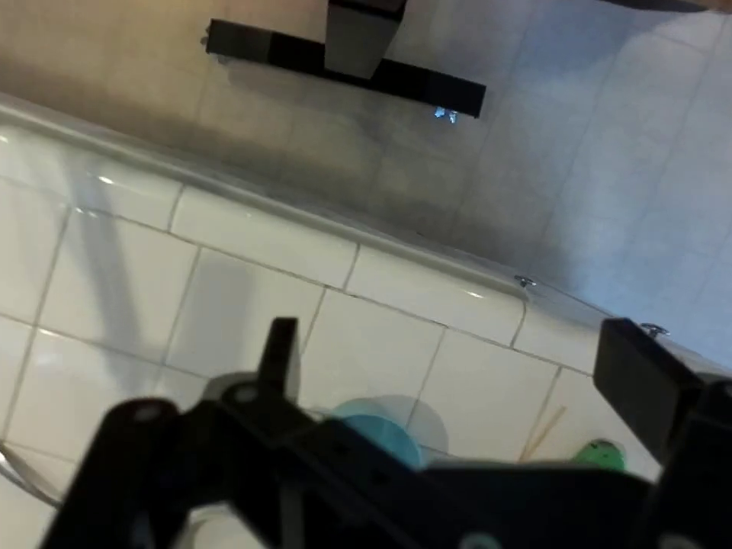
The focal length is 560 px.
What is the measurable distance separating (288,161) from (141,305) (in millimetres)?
901

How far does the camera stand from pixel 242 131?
1.30 metres

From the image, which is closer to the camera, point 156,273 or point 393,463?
point 393,463

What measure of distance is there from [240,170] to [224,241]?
0.89 m

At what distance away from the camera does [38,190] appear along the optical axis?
1.472ft

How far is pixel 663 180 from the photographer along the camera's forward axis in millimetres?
1424

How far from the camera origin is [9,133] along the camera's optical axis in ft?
1.46

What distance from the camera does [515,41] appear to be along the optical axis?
1.34 metres

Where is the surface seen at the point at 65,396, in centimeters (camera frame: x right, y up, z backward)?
(-26.1, -10.6, -47.6)

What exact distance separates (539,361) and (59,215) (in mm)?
430

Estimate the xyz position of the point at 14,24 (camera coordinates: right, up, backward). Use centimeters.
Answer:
(-78.6, 55.8, -122.2)

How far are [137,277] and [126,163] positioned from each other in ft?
0.31

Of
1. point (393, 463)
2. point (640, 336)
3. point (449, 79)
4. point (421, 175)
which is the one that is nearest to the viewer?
point (393, 463)

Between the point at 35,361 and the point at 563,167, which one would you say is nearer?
the point at 35,361

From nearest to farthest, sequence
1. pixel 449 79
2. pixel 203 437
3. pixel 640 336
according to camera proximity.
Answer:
pixel 203 437, pixel 640 336, pixel 449 79

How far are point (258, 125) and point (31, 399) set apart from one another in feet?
3.10

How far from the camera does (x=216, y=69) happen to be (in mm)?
1273

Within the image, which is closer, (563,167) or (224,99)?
(224,99)

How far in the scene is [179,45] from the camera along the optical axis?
1.26m

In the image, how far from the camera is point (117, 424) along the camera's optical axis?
0.337ft

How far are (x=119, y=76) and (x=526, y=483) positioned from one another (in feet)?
4.57

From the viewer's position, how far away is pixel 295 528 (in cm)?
9.9

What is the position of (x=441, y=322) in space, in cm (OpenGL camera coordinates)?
(6.6, -4.2, -49.3)
